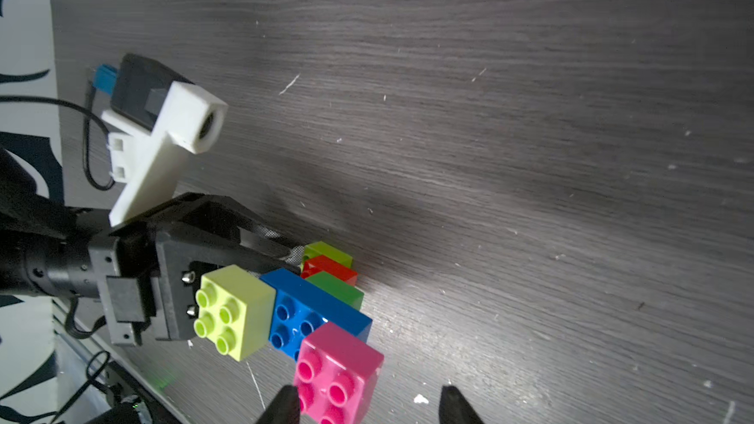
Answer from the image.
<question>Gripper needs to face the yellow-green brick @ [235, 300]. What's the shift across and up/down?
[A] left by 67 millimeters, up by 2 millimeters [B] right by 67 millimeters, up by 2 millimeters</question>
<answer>A</answer>
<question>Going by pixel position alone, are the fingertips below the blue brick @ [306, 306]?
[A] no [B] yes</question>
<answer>B</answer>
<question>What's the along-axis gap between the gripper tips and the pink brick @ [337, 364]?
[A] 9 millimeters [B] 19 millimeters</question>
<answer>B</answer>
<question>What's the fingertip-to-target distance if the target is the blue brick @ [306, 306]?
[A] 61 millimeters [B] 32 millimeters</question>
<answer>A</answer>
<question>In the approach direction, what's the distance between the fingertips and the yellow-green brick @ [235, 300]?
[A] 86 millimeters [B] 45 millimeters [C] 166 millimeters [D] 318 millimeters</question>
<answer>B</answer>
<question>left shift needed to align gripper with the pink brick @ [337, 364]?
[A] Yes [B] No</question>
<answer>A</answer>
